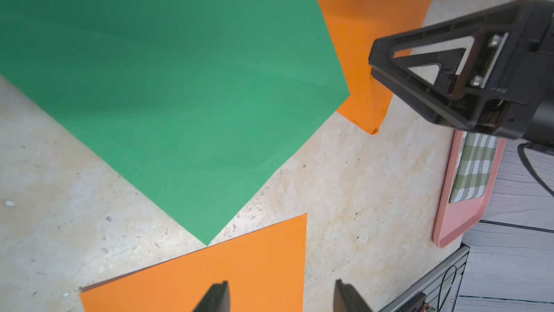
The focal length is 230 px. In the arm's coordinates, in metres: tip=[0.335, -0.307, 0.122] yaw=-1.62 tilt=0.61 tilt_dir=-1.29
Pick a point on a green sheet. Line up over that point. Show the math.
Green sheet: pixel (166, 43)
Spot straight below the gripper: (198, 192)
Error right in the picture ≈ -0.011 m
Error up in the picture ≈ 0.097 m
Picture right, in the arm's axes = (cos(yaw), sin(yaw)) = (cos(-1.62), sin(-1.62)) = (-0.049, -0.999)
Picture up, in the arm's axes = (-sin(yaw), cos(yaw)) = (0.999, -0.049)
Move = error right * picture right + error up * picture up = -0.011 * (-0.049, -0.999) + 0.097 * (0.999, -0.049) = (0.097, 0.006) m
New position = tip + move = (0.335, -0.307) + (0.097, 0.006) = (0.432, -0.301) m
Length of the move = sqrt(0.097^2 + 0.006^2) = 0.097 m
Lined up to begin with (within 0.02 m)? 0.097 >= 0.02, so no
